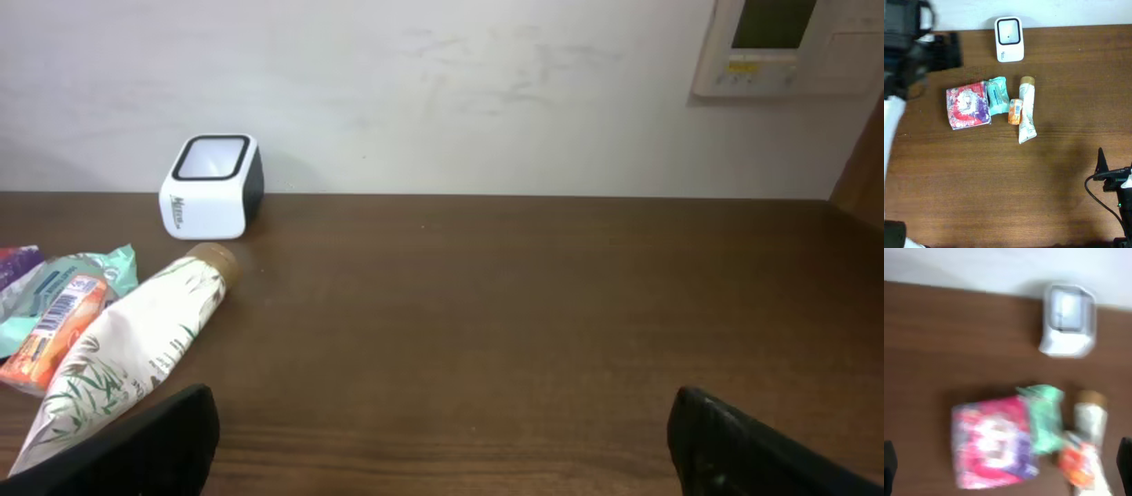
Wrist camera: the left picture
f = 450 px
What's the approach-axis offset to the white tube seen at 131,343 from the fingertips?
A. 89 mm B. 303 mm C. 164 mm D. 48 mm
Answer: C
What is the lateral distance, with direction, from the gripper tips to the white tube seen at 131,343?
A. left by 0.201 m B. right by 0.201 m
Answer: A
